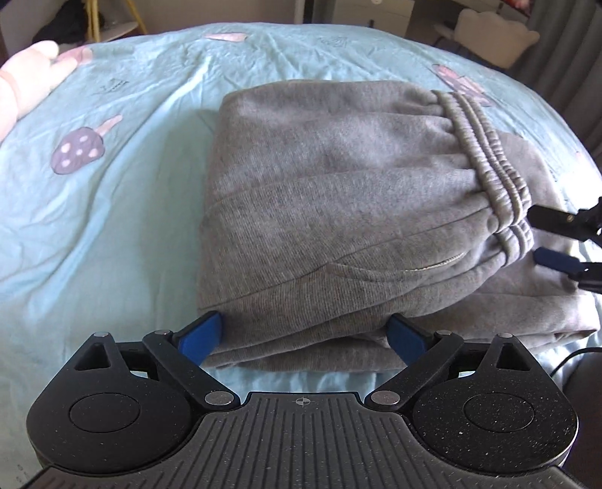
1. Along the optical axis, what's the offset from the point at (386, 328) to the point at (237, 30) (centimeters)? Use a full sentence.
Behind the point at (386, 328), at a greater camera distance, sits the point at (237, 30), by 24.3 centimeters.
2. At what distance from the camera does the point at (215, 71) appear (centimeters)? Use a full sentence.
Relative to the camera, the point at (215, 71) sits at a depth of 31.8 centimeters.
3. How far back from the lens is the point at (224, 79) (centimeters)? Use a full sentence.
The point at (224, 79) sits 30.7 centimeters from the camera.
4. Which sits further from the lens, the point at (422, 188) or the point at (318, 295)? Use a full sentence.
Checking the point at (318, 295) against the point at (422, 188), the farther from the camera turns out to be the point at (422, 188).
5. Report the depth value at the point at (412, 255). Report lengths in centimeters. Use a full sentence.
The camera sees the point at (412, 255) at a depth of 14.4 centimeters.
6. How much is the distance from the point at (224, 79) to the point at (237, 30) (centimeters)? Use a full sentence.
Going straight from the point at (224, 79) to the point at (237, 30) covers 19.3 centimeters.
